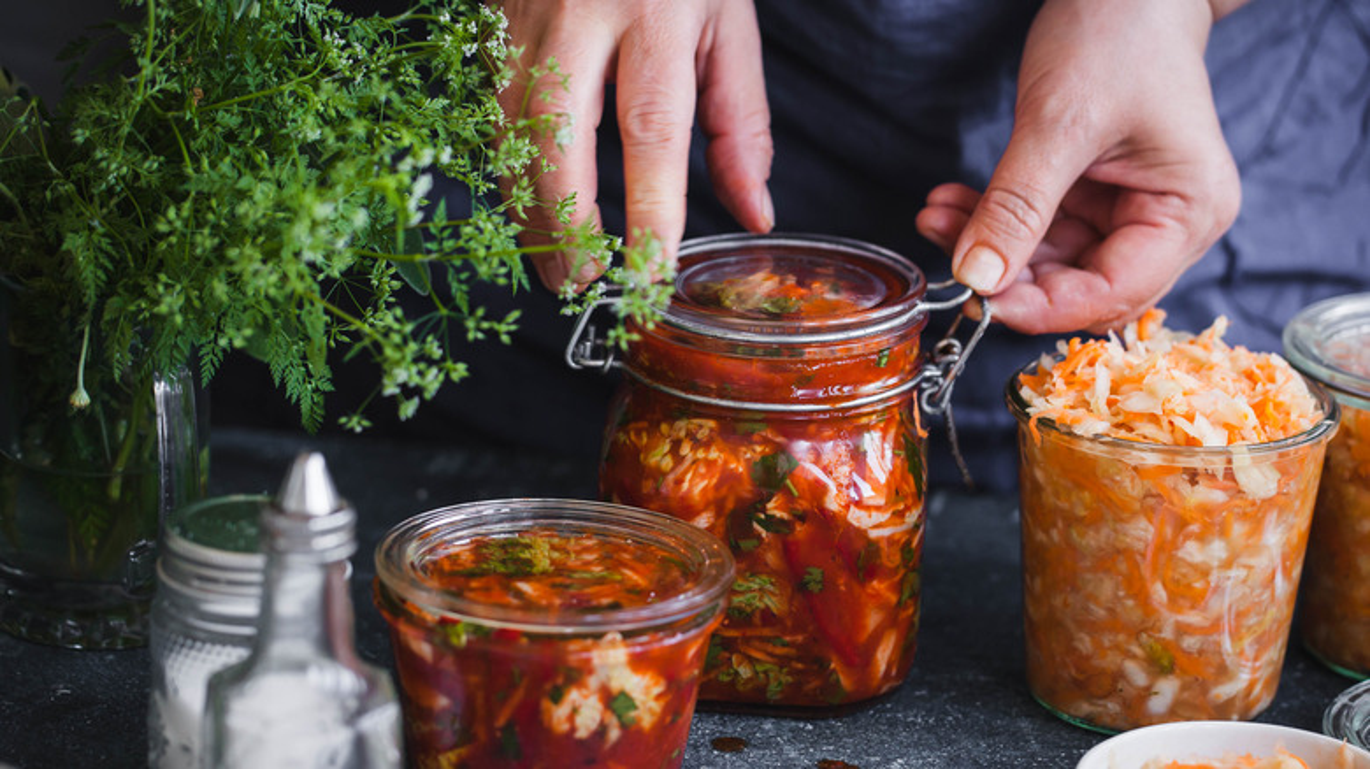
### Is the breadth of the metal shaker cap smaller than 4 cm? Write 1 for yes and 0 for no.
1

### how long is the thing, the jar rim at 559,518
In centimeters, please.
10.3 cm

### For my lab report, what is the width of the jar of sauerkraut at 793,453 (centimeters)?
10.0 cm

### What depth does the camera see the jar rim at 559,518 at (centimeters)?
61.0 cm

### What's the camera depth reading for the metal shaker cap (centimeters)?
49.9 cm

